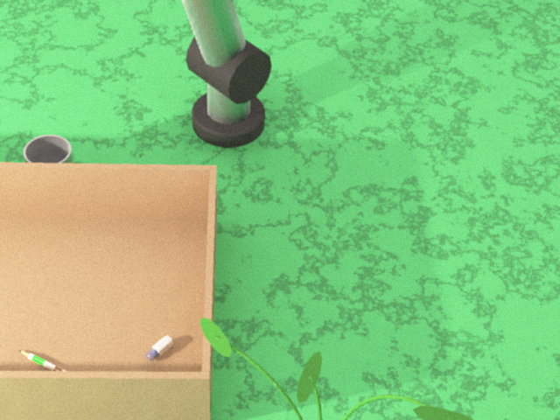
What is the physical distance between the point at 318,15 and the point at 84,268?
80.2 centimetres

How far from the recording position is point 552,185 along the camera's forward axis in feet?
5.692

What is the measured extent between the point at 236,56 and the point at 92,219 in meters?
0.361

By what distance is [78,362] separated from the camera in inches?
56.59

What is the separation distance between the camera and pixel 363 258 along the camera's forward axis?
5.253ft

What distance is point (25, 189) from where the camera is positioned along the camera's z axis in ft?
5.181

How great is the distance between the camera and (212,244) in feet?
4.755

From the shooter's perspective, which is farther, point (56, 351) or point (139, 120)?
point (139, 120)

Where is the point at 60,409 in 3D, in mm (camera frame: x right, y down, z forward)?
(-296, 269, 1334)

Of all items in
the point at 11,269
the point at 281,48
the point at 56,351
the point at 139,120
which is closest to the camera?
the point at 56,351

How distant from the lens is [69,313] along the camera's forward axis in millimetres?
1498

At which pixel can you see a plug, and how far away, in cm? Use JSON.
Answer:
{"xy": [159, 348], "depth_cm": 144.2}

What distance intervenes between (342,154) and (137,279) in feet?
1.481

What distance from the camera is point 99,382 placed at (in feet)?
4.234

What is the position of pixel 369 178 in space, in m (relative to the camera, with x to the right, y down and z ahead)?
(0.157, -0.054, 1.729)

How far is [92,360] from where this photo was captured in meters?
1.441

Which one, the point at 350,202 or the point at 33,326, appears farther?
the point at 350,202

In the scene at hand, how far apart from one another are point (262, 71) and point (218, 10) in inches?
6.92
